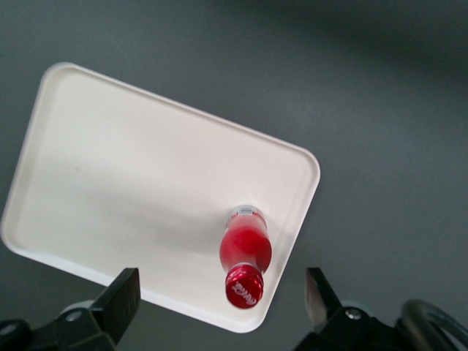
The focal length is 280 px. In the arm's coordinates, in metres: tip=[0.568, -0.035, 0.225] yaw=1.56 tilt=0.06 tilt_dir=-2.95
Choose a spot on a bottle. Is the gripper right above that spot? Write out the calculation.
Bottle: at (246, 256)
Going straight down, the gripper lands at: (232, 204)
Gap right in the picture ≈ 0.015 m
Gap up in the picture ≈ -0.018 m
Picture right, in the arm's axes = (cos(yaw), sin(yaw)) = (cos(1.56), sin(1.56)) = (0.011, 1.000)
Picture up, in the arm's axes = (-sin(yaw), cos(yaw)) = (-1.000, 0.011)
Move = gap right × picture right + gap up × picture up = 0.015 × (0.011, 1.000) + (-0.018) × (-1.000, 0.011) = (0.018, 0.015) m
Goal = tip + move = (0.568, -0.035) + (0.018, 0.015) = (0.586, -0.020) m
Length of the move = √(0.018² + 0.015²) = 0.023 m
Lined up (within 0.02 m)? 0.023 ≥ 0.02, so no
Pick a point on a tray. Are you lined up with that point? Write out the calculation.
Tray: at (110, 190)
Going straight down, the gripper lands at: (232, 204)
Gap right in the picture ≈ -0.162 m
Gap up in the picture ≈ 0.021 m
Picture right, in the arm's axes = (cos(yaw), sin(yaw)) = (cos(1.56), sin(1.56)) = (0.011, 1.000)
Picture up, in the arm's axes = (-sin(yaw), cos(yaw)) = (-1.000, 0.011)
Move = gap right × picture right + gap up × picture up = -0.162 × (0.011, 1.000) + 0.021 × (-1.000, 0.011) = (-0.023, -0.162) m
Goal = tip + move = (0.568, -0.035) + (-0.023, -0.162) = (0.545, -0.197) m
Length of the move = √((-0.023)² + (-0.162)²) = 0.164 m
Lined up (within 0.02 m)? 0.164 ≥ 0.02, so no
